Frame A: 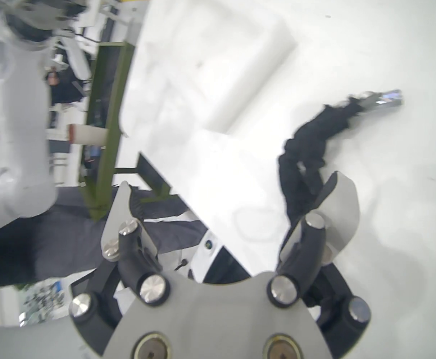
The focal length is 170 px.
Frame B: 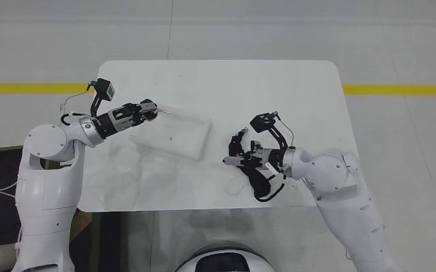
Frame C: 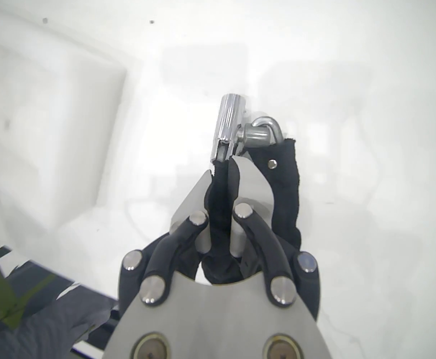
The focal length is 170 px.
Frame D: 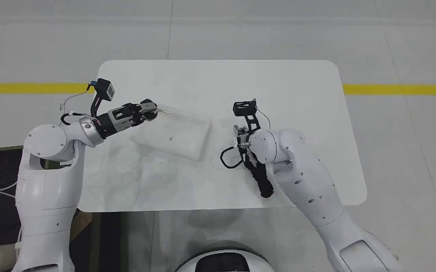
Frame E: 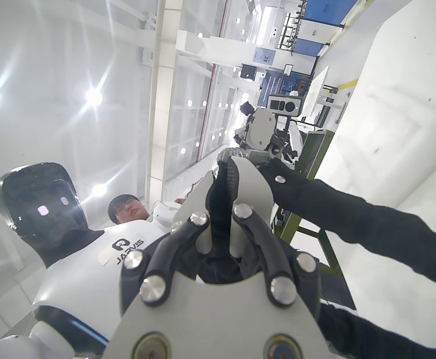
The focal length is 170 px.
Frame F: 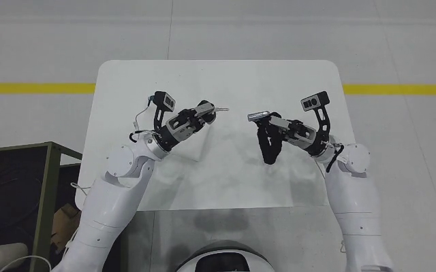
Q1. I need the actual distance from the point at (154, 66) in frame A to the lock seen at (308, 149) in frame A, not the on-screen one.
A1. roughly 40.8 cm

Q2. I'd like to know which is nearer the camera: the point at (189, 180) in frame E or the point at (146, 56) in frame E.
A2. It's the point at (146, 56) in frame E.

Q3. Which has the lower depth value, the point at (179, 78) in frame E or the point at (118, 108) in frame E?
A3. It looks like the point at (118, 108) in frame E is nearer.

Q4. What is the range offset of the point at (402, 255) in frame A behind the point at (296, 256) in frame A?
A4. It's 8.4 cm farther away.

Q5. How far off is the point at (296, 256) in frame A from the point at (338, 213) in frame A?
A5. It's about 2.8 cm.

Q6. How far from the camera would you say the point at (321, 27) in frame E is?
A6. That's 306.5 cm.

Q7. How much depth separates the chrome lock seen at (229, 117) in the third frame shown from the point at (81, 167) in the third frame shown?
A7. It's 3.9 cm deeper.

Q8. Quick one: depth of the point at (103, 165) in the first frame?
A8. The camera is 67.5 cm from the point at (103, 165) in the first frame.

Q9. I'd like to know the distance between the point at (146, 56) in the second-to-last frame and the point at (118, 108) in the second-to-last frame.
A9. It comes to 128.0 cm.

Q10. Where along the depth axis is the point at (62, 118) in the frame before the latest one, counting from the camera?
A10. Looks like 267.4 cm.

